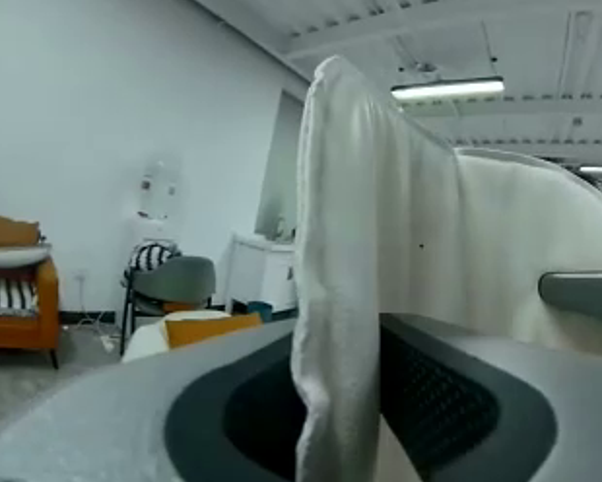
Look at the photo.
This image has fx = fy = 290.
> what is distance of the point at (311, 32) to the camera
2.45 m
> Which one is closer up, the point at (162, 257) or the point at (234, 170)?
the point at (162, 257)
> Looking at this photo, what's the depth of the point at (601, 113)?
2.11 m
> What is the distance between the camera and the point at (197, 206)?
2.58 m
> how far away is the point at (214, 113) from the camera in this shot
2.51 m
> How far away does the point at (251, 146) sit from the point where this was shot?
2.90 m
> What is the Euclidean distance between the point at (234, 170) and the point at (601, 113)?
4.19 m
